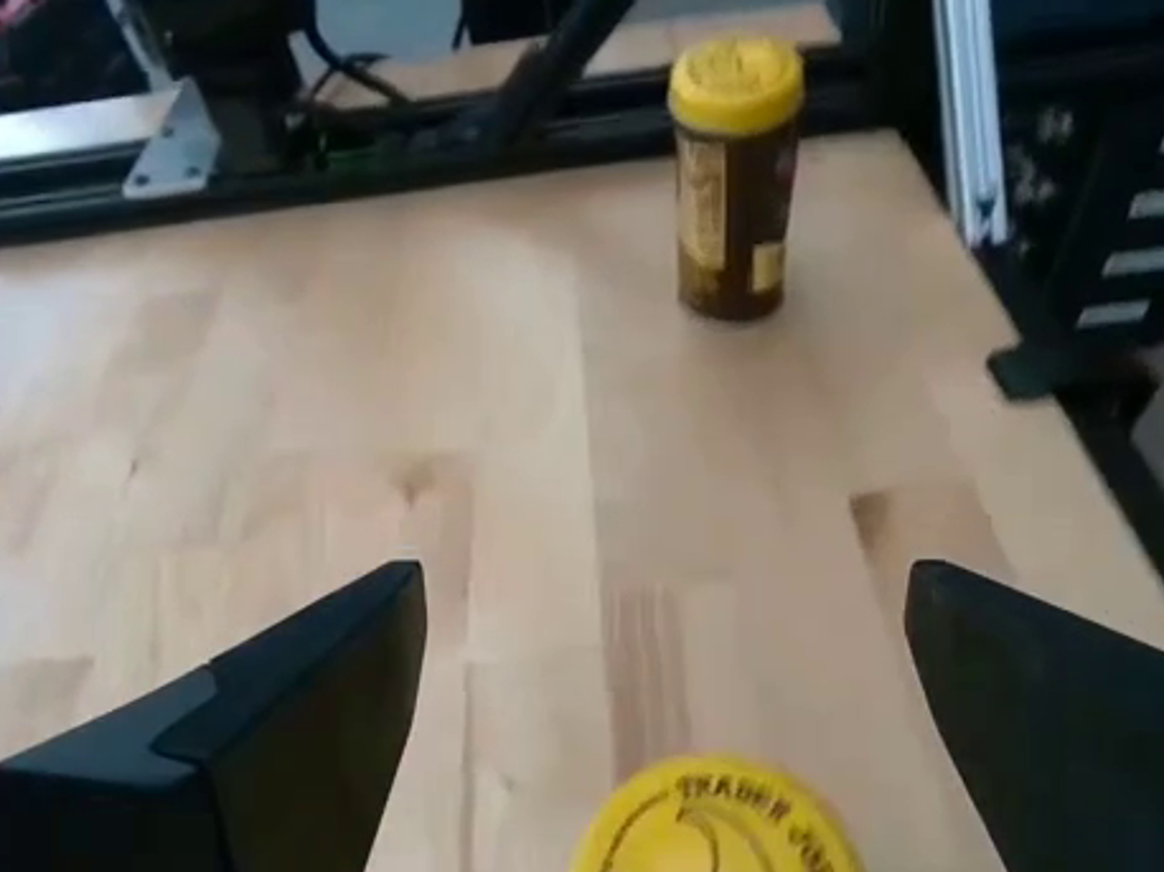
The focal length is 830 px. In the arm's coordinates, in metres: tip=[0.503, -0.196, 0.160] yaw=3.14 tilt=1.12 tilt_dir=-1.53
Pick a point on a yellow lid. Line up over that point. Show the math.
Yellow lid: pixel (720, 840)
Spot straight below the gripper: (668, 764)
Offset right in the image ≈ 0.008 m
Offset up in the image ≈ -0.014 m
Image right, in the arm's axes = (cos(yaw), sin(yaw)) = (cos(3.14), sin(3.14)) = (-1.000, 0.002)
Image up, in the arm's axes = (-sin(yaw), cos(yaw)) = (-0.002, -1.000)
Move = offset right * image right + offset up * image up = 0.008 * (-1.000, 0.002) + (-0.014) * (-0.002, -1.000) = (-0.008, 0.014) m
Goal = tip + move = (0.503, -0.196) + (-0.008, 0.014) = (0.495, -0.182) m
Length of the move = sqrt((-0.008)^2 + 0.014^2) = 0.016 m
Lined up before the move (within 0.02 m)? 0.016 < 0.02, so yes
